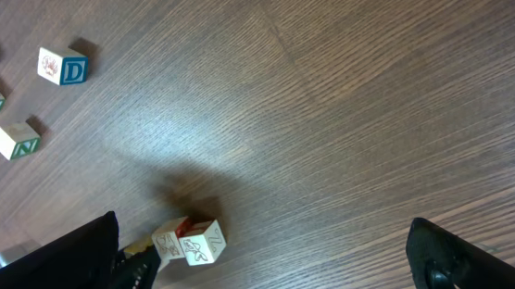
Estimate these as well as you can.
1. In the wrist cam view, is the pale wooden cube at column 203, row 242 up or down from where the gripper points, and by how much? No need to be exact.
down by 148 millimetres
